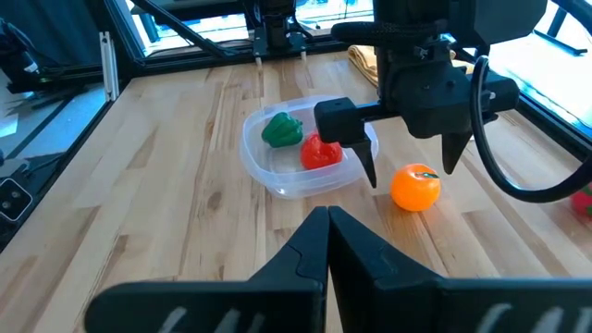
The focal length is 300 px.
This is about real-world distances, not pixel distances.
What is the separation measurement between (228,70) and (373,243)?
2.275 feet

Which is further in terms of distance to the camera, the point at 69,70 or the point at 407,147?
the point at 69,70

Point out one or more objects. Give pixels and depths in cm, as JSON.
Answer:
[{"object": "tupperware", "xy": [277, 176], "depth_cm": 36.5}]

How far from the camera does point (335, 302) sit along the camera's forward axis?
0.910 feet

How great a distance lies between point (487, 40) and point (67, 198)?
20.37 inches

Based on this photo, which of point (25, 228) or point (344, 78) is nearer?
point (25, 228)

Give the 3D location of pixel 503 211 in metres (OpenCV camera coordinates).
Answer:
(0.232, 0.050, 0.335)

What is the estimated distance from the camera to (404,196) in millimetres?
331

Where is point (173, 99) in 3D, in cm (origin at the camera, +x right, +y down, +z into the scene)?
(-25.7, -14.0, 60.8)

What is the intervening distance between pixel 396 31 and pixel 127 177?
40.0cm

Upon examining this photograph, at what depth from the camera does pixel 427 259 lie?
0.300m

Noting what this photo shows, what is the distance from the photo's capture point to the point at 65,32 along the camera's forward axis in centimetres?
230.4

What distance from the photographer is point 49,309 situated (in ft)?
0.954

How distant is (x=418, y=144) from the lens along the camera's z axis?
0.437m

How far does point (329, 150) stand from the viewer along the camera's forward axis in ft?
1.298

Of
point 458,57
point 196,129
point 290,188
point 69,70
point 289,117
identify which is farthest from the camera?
point 69,70

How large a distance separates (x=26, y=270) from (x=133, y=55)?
52.5cm

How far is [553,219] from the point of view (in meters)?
0.322
